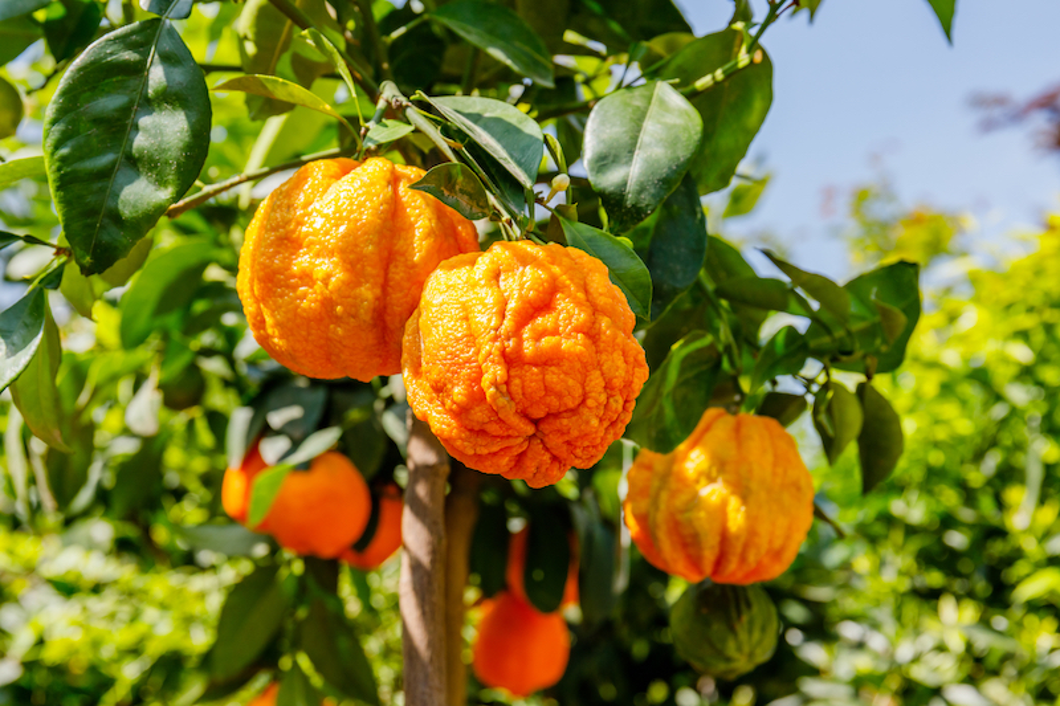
How wide must the gripper open to fit around the orange fruit seen at (524, 360) in inches? Round it.
3 inches.

Find the true width of the green leaf seen at (123, 139). Measure in inches. Round it.
2 inches.

0.73 inches wide hole, the unripe green fruit seen at (725, 628) pass or not
Return a boolean.
False

Please tell me the depth of the green leaf seen at (123, 139) as seen from the camera. Measure in inches. Round it.
15 inches.

What is the length of the green leaf seen at (123, 139) at its widest or tallest, whichever is longer in inches? Round it.
3 inches.

Which of the unripe green fruit seen at (725, 628) and the orange fruit seen at (524, 360) is at the front, depth-wise?
The orange fruit.

